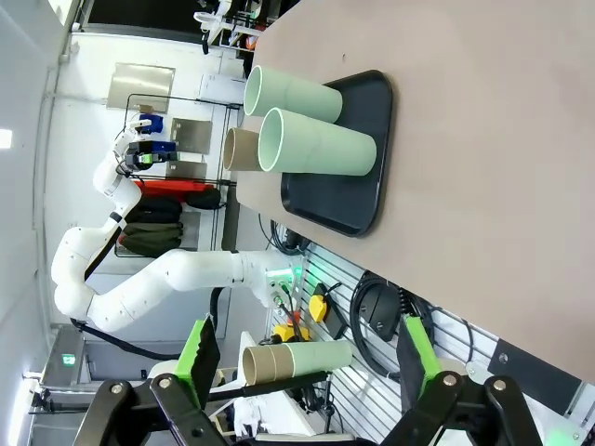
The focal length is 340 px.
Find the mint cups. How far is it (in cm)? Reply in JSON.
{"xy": [317, 143], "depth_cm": 43.2}
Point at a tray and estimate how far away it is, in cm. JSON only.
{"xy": [373, 101], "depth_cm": 49.0}
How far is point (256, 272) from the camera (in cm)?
97.1
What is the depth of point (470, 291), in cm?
33.3
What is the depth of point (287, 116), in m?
0.415
